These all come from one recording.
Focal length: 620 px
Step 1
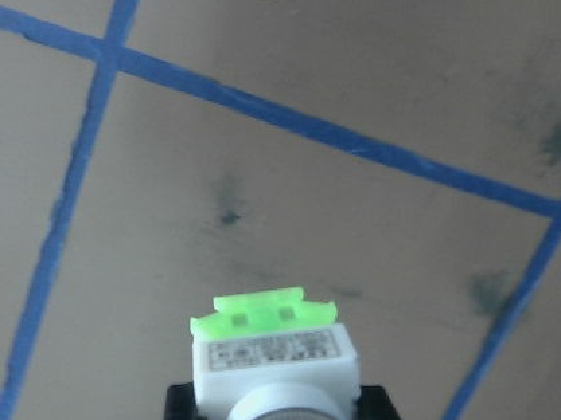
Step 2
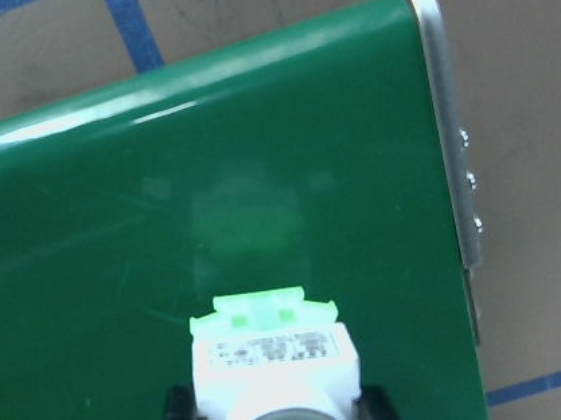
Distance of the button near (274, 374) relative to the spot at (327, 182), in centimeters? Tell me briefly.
I get 5.3cm.
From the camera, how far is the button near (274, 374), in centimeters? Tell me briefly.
Somewhere near 14.8cm.
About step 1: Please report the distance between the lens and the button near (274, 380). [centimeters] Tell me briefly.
14.4cm from the camera.
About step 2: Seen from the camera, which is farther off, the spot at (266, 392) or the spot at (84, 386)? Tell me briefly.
The spot at (84, 386) is further.
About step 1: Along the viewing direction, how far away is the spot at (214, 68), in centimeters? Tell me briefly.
Estimated at 28.4cm.
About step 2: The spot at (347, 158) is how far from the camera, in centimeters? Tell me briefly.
That's 16.6cm.
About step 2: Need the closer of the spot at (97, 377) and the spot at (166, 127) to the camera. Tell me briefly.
The spot at (166, 127) is the nearer one.
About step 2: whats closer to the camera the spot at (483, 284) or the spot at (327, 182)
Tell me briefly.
I'd say the spot at (327, 182).
